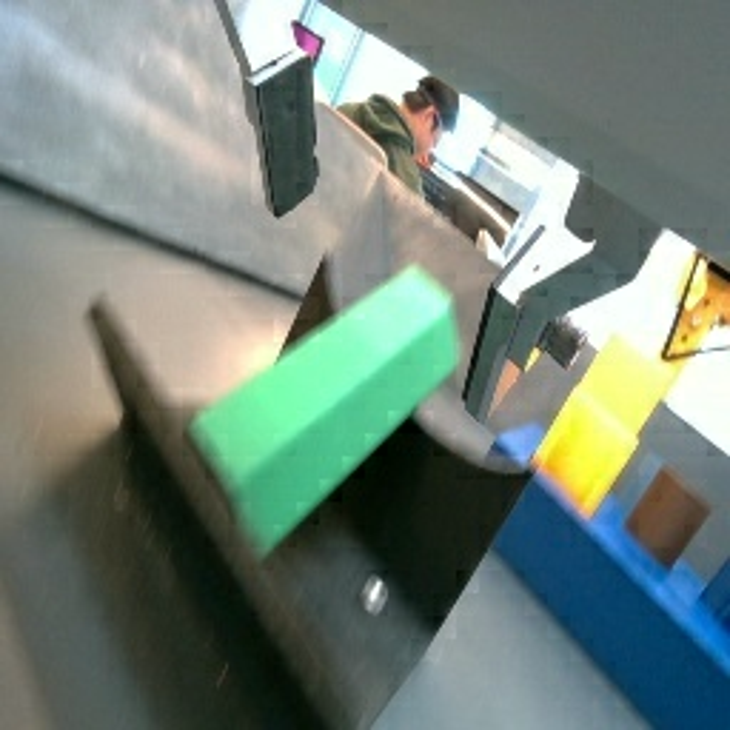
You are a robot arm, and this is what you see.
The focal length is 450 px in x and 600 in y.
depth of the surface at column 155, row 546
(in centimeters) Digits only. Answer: 13.8
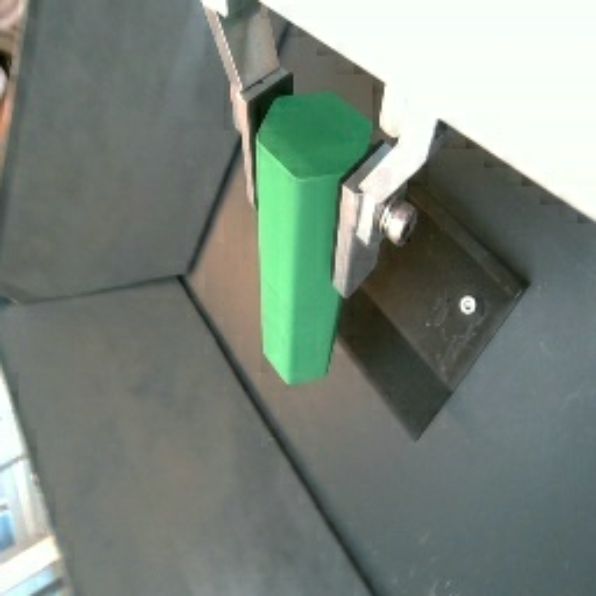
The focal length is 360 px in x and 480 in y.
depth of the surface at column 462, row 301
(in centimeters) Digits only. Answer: 25.5
